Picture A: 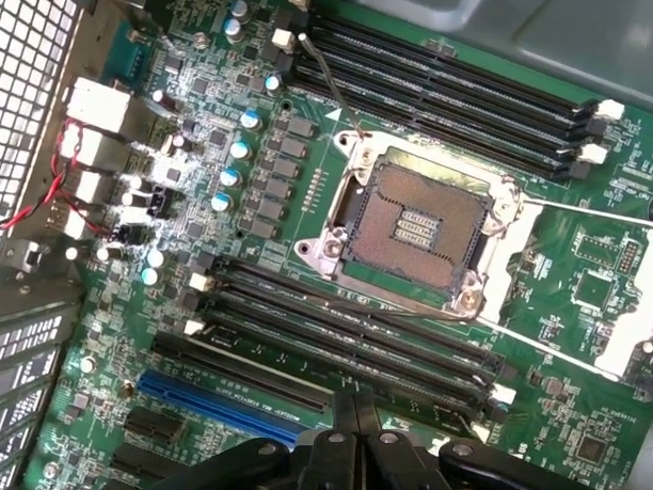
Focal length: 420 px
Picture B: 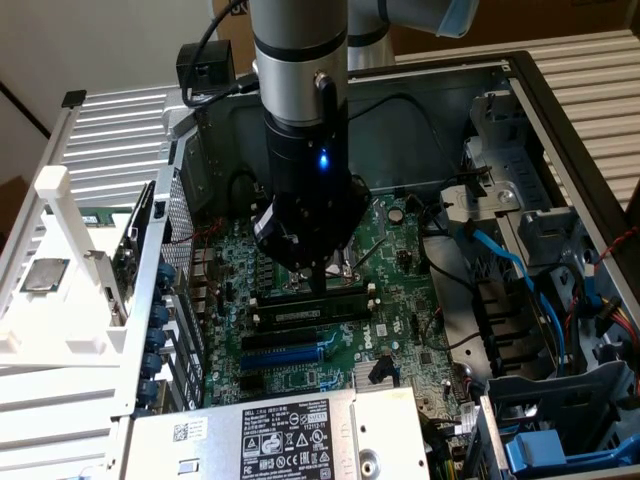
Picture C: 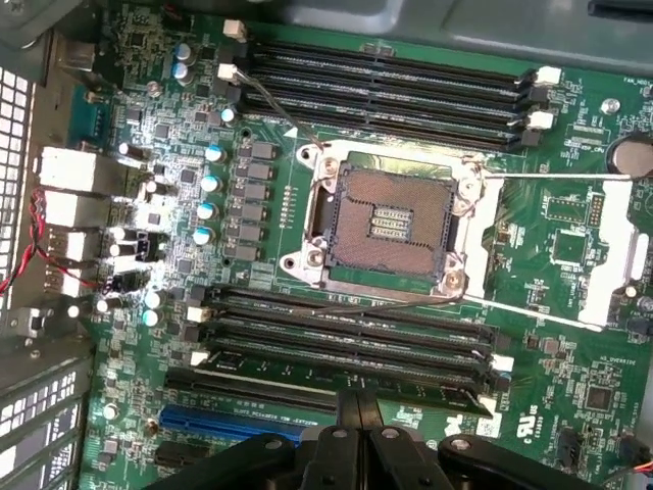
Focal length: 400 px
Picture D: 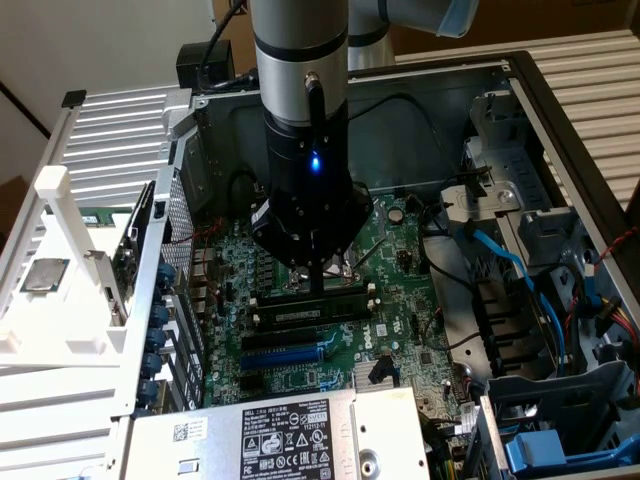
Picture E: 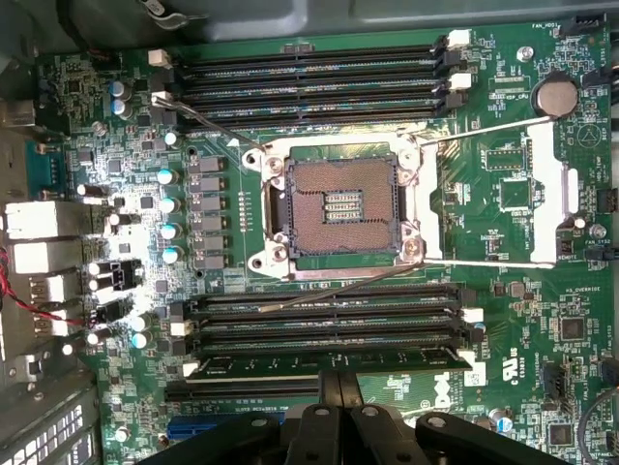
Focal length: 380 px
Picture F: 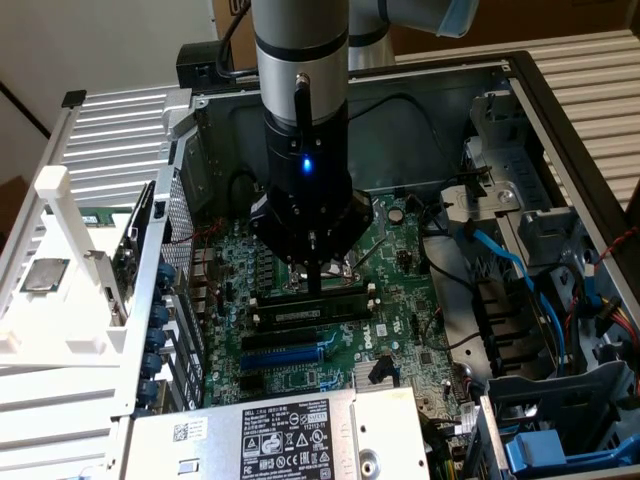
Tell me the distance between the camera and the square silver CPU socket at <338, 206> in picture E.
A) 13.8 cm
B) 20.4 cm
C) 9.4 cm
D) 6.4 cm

B

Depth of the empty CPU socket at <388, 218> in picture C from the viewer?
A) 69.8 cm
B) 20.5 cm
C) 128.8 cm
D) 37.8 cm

B

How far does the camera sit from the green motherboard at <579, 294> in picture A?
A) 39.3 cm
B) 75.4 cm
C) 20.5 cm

C

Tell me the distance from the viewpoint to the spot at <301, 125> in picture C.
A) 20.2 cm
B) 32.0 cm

A

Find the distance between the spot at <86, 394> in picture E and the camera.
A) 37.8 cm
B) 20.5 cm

B

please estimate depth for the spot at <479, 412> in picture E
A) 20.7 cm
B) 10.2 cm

A

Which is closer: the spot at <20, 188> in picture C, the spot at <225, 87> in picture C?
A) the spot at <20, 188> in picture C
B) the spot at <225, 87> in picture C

A

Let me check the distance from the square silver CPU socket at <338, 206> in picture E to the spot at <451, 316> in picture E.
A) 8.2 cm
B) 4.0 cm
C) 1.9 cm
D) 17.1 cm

A

